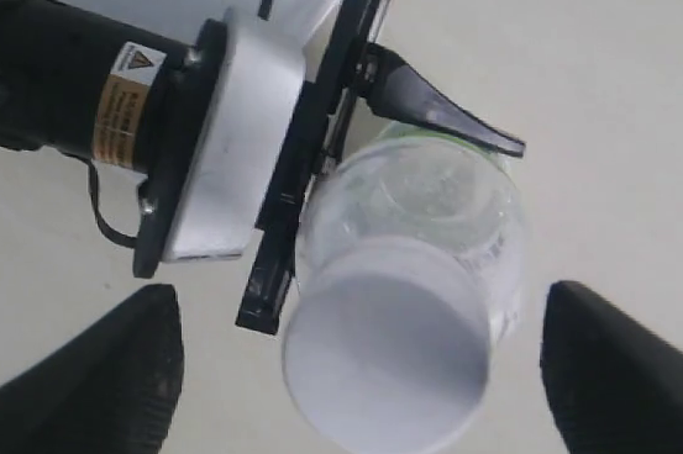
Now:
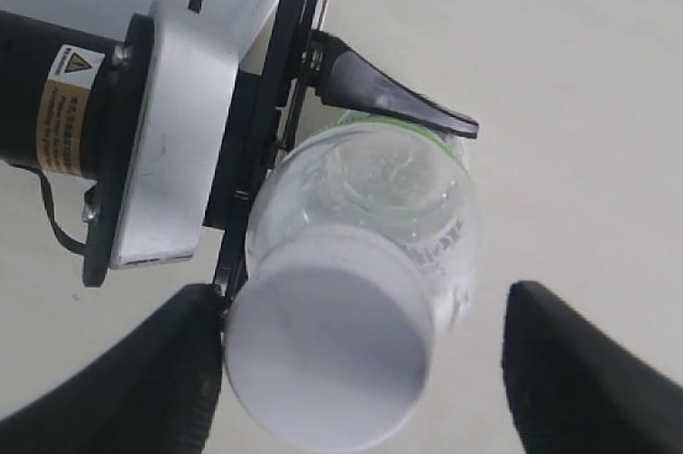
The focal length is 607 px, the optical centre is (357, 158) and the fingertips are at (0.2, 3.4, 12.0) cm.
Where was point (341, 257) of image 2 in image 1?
[406, 267]
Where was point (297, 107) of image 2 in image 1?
[346, 116]
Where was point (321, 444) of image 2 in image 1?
[373, 450]
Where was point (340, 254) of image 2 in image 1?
[404, 264]
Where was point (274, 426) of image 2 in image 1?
[328, 429]
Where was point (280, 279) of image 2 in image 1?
[343, 284]
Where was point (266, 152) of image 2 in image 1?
[314, 158]
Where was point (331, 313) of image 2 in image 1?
[391, 321]
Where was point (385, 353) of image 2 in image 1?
[443, 361]
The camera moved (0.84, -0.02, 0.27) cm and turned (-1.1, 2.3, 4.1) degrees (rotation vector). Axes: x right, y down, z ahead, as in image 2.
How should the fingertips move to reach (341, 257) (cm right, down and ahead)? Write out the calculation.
Match in image 1: (406, 267)
Lens distortion: small
Corrected for the turn = (406, 267) rotated by (1.1, -2.3, -4.1) degrees = (389, 252)
Parallax in x = 389 - 341 = 48 px
Pixels from centre = 389 - 357 = 32 px
Depth = (focal length · move right - pixels from centre · move ahead) / parallax = (607 · 0.84 - 32 · 0.27) / 48 = (509.88 - 8.64) / 48 = 501.24 / 48 = 10.4 cm
Right of the camera = (x - centre x) · depth / focal length = (341 - 357) · 10.4 / 607 = -0.3 cm
Down from the camera = (y - centre y) · depth / focal length = (257 - 158) · 10.4 / 607 = 1.7 cm
From the fingertips = (right, down, depth) - fingertips = (-0.3, 1.7, 10.4) - (0.2, 3.4, 12.0) = (-0.5, -1.7, -1.6) cm
Between the fingers? no
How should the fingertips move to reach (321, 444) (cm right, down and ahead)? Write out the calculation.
Match in image 1: (373, 450)
Lens distortion: small
Corrected for the turn = (373, 450) rotated by (1.1, -2.3, -4.1) degrees = (369, 435)
Parallax in x = 369 - 321 = 48 px
Pixels from centre = 369 - 357 = 12 px
Depth = (focal length · move right - pixels from centre · move ahead) / parallax = (607 · 0.84 - 12 · 0.27) / 48 = (509.88 - 3.24) / 48 = 506.64 / 48 = 10.6 cm
Right of the camera = (x - centre x) · depth / focal length = (321 - 357) · 10.6 / 607 = -0.6 cm
Down from the camera = (y - centre y) · depth / focal length = (444 - 158) · 10.6 / 607 = 5.0 cm
From the fingertips = (right, down, depth) - fingertips = (-0.6, 5.0, 10.6) - (0.2, 3.4, 12.0) = (-0.8, 1.6, -1.4) cm
Between the fingers? maybe
